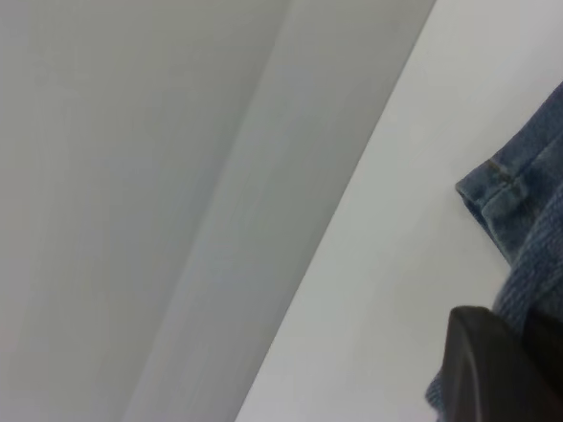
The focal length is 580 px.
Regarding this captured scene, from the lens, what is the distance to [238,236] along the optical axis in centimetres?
32.0

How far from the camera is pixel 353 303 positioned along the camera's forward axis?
0.276 metres

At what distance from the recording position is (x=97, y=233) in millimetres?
306

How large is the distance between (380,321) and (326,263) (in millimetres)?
39

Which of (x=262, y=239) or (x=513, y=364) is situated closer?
(x=513, y=364)

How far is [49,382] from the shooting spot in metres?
0.321

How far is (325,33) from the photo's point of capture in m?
0.300

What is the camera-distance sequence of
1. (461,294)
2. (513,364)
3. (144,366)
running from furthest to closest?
(144,366)
(461,294)
(513,364)

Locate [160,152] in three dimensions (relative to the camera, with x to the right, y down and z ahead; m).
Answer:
(-0.063, -0.030, 0.304)

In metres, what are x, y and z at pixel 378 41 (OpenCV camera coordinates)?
(0.047, -0.083, 0.288)

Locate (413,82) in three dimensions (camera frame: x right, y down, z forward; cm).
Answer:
(6.0, -5.9, 27.1)

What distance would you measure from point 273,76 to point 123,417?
216mm

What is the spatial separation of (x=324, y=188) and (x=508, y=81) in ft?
0.319

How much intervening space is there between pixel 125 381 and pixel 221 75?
184mm

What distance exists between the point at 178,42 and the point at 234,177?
0.075 meters

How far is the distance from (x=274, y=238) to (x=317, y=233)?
0.027 metres

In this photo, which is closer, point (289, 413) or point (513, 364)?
point (513, 364)

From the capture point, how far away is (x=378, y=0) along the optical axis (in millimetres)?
289

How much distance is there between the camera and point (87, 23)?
0.883 ft

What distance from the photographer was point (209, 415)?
32.3 centimetres

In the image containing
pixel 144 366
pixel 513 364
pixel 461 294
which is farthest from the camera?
pixel 144 366

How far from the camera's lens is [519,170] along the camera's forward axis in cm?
22.8
